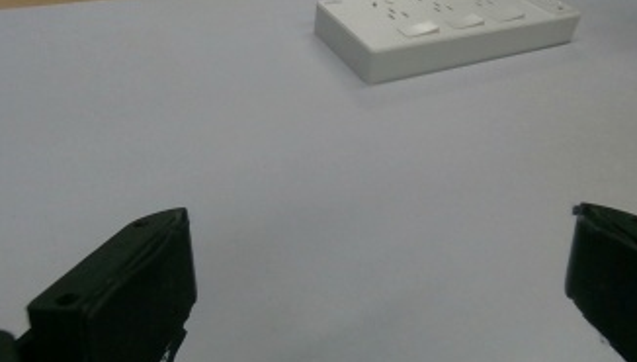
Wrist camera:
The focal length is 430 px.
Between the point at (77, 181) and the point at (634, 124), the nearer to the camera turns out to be the point at (77, 181).
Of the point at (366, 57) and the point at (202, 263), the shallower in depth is the point at (202, 263).
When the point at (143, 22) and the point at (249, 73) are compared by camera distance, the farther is the point at (143, 22).
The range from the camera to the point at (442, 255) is 19.5 cm.
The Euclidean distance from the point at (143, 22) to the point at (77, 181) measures 18.2 cm.
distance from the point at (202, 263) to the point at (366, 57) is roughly 18.0 cm
